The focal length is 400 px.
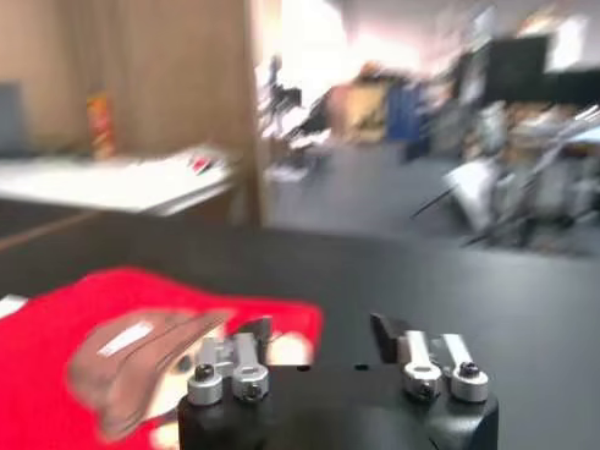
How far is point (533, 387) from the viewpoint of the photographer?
0.803ft

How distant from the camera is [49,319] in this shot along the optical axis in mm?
328

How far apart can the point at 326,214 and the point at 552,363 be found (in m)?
2.39

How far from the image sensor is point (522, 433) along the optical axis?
216 millimetres

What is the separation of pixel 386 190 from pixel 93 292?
2.78 m

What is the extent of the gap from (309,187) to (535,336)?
2.90 meters

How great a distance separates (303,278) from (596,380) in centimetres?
23.0

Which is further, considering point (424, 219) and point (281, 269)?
point (424, 219)

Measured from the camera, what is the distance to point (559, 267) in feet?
1.20

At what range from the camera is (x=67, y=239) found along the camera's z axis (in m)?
0.49

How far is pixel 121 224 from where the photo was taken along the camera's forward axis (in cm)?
52.4

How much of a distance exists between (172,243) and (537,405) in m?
0.38

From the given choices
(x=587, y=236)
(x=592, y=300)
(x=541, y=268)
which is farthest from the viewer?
(x=587, y=236)

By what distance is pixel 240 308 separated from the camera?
0.33m

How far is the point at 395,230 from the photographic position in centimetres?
234.7

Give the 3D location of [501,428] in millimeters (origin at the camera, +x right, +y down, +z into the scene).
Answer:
(113, 113, 219)

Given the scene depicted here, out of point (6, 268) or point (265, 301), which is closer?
point (265, 301)

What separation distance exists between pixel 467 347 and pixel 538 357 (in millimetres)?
45

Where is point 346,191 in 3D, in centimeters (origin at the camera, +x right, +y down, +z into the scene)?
(34.8, -25.0, 302.3)

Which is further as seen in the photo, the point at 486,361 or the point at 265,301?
the point at 265,301

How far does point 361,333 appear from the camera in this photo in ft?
0.99

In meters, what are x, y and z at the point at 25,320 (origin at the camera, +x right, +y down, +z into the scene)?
(-0.225, 0.079, 0.328)

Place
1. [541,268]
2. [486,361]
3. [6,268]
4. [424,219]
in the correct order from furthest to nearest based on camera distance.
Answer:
[424,219], [6,268], [541,268], [486,361]
